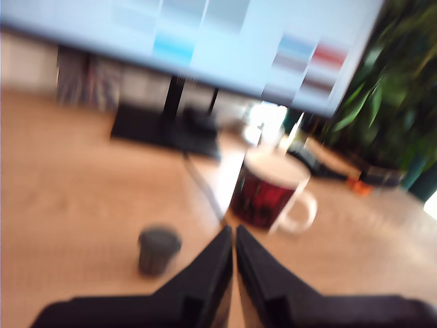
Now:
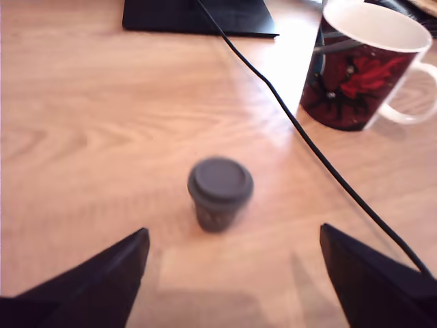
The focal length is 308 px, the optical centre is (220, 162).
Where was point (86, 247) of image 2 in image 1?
[54, 273]
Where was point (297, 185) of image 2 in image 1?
hidden
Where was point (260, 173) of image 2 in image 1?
[190, 246]
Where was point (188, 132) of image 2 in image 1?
[143, 211]
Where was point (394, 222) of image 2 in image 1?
hidden
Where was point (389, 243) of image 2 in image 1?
hidden
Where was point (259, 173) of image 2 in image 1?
[190, 246]
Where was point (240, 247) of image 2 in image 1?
hidden
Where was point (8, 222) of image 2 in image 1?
out of view
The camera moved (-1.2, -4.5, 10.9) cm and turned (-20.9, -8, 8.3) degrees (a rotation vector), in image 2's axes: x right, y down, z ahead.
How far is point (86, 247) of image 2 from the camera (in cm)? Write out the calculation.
In image 1: (54, 273)
Lens distortion: small
Corrected for the turn = (54, 273) rotated by (20.9, 8, -8.3) degrees = (123, 170)
Parallax in y = 170 - 247 = -77 px
Pixels from centre = 170 - 162 = 8 px
Depth = (focal length · move down - pixels from centre · move ahead) / parallax = (308 · (-4.5) - 8 · 10.9) / (-77) = (-1386 - 87.2) / (-77) = -1473.2 / (-77) = 19.1 cm
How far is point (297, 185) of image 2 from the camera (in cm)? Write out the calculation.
In image 1: hidden, so can't triangulate
Depth by eye ≈ 24.5 cm
